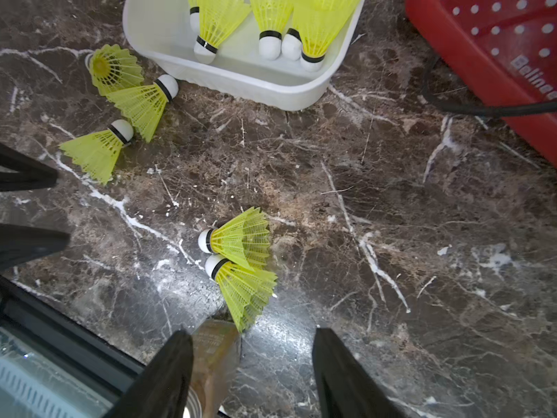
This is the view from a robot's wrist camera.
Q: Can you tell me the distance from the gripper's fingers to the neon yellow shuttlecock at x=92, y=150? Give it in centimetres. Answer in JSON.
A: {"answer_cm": 29.3}
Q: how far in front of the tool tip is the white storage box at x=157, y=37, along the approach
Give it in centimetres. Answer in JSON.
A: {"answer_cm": 29.5}
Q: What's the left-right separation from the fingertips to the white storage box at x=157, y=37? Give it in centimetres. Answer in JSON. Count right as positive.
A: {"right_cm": -12.5}
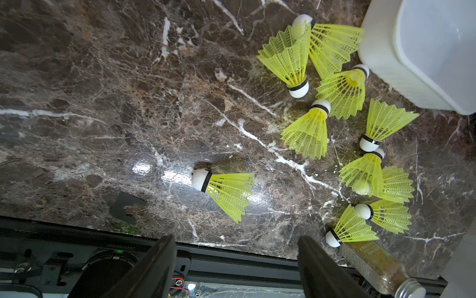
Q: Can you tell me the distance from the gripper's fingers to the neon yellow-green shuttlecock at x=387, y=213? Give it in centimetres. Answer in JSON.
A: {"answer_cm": 36.2}
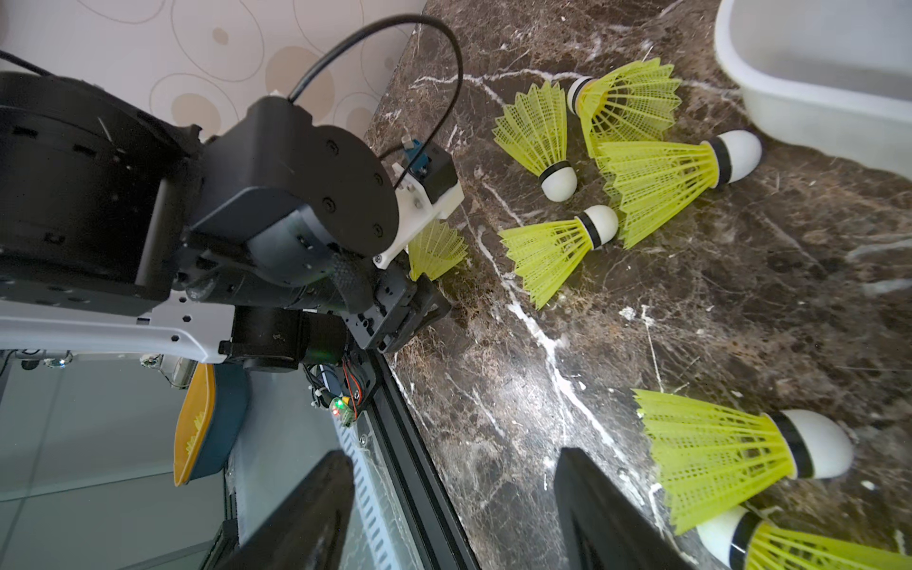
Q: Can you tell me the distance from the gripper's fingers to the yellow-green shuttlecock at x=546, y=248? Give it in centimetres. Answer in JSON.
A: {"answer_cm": 16.1}
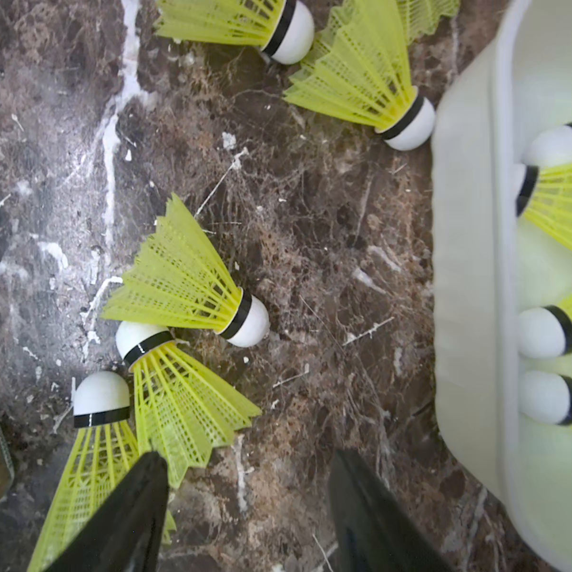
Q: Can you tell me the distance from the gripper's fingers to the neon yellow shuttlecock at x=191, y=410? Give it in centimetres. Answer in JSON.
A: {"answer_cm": 5.4}
